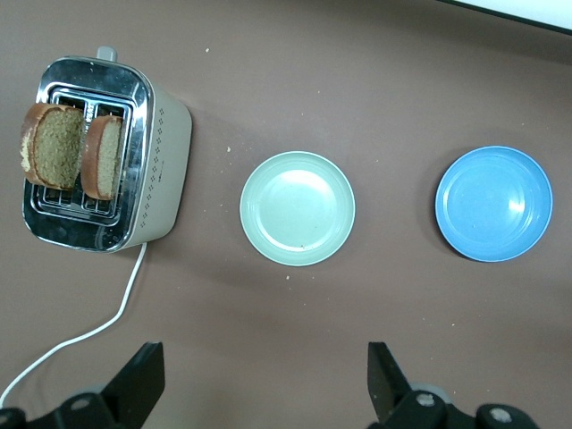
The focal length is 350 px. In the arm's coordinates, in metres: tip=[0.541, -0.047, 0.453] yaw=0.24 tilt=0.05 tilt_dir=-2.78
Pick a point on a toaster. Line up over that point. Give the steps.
Toaster: pixel (98, 85)
Going straight down, the gripper lands at: (295, 229)
Offset right in the image ≈ -0.242 m
Offset up in the image ≈ 0.211 m
Image right, in the arm's axes = (cos(yaw), sin(yaw)) = (cos(0.24), sin(0.24)) = (0.971, 0.238)
Image up, in the arm's axes = (-sin(yaw), cos(yaw)) = (-0.238, 0.971)
Move = offset right × image right + offset up × image up = -0.242 × (0.971, 0.238) + 0.211 × (-0.238, 0.971) = (-0.285, 0.147) m
New position = tip + move = (0.541, -0.047) + (-0.285, 0.147) = (0.256, 0.100) m
Distance to move = √((-0.285)² + 0.147²) = 0.321 m
Already lined up (within 0.02 m)? 0.321 ≥ 0.02, so no
